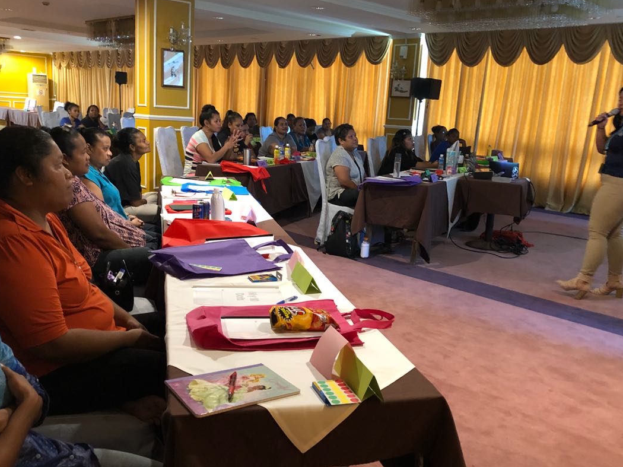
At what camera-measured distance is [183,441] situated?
1.07 metres

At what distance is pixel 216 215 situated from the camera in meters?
2.58

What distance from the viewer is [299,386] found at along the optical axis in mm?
1192

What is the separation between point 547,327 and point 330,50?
293 inches

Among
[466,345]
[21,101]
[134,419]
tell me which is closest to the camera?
[134,419]

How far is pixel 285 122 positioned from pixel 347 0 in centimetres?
168

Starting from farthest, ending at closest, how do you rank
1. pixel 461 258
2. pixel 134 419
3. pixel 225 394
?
1. pixel 461 258
2. pixel 134 419
3. pixel 225 394

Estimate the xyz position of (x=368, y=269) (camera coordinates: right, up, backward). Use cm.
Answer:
(45, -29, -443)

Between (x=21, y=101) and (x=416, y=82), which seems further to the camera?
(x=21, y=101)

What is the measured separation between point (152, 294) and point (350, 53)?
26.1 ft

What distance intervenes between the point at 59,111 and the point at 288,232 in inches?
295

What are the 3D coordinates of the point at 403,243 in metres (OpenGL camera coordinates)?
(0.90, -0.10, -5.42)

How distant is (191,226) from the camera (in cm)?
229

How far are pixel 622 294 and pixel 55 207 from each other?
12.9 feet

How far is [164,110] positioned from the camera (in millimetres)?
6708

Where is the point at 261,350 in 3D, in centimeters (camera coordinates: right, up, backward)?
(-12, -29, -135)

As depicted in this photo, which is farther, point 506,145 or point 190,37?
point 506,145

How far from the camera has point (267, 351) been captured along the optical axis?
1.34 metres

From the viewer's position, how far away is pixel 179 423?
1054 millimetres

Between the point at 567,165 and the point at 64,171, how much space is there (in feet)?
24.2

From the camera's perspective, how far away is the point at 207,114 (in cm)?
519

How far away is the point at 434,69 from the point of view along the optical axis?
28.6 ft

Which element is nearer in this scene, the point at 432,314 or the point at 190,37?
the point at 432,314
